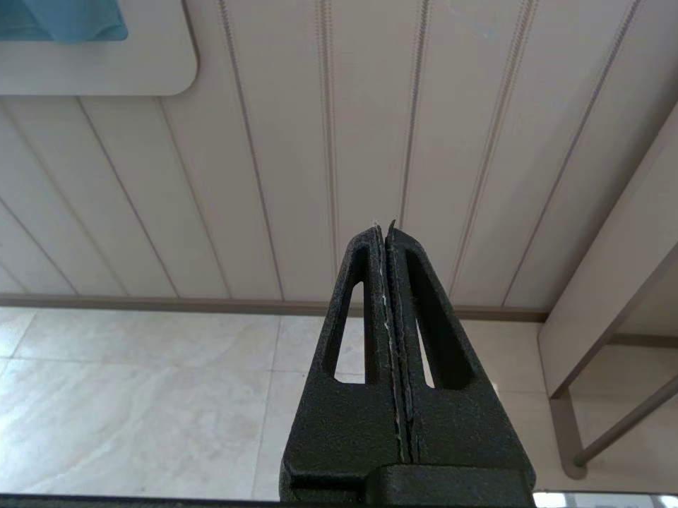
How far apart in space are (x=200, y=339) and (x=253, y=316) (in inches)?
5.27

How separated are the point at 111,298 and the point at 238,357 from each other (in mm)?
350

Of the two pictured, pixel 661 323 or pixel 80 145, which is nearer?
pixel 80 145

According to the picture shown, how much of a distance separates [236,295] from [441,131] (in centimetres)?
62.4

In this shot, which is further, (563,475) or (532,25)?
(563,475)

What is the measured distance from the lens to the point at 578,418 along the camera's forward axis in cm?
93.1

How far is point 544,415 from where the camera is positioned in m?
0.939

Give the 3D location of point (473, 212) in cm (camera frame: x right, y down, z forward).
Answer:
(22.8, -7.0, 78.0)

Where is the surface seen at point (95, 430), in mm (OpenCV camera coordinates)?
(-526, 379, 947)

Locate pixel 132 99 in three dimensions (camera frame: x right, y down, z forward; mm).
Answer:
(-284, -210, 612)

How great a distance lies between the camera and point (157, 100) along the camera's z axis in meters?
0.613

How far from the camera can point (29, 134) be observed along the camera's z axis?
66.2 centimetres

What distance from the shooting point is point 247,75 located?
1.877 feet

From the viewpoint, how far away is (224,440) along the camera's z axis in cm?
93.2

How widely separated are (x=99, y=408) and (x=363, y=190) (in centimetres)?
75.4

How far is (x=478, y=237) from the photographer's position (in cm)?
83.9

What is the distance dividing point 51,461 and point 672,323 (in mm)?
1347

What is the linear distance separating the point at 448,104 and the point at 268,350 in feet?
2.255

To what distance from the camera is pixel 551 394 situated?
37.13 inches

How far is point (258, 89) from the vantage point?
58.9 cm

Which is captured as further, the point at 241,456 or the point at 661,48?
the point at 241,456
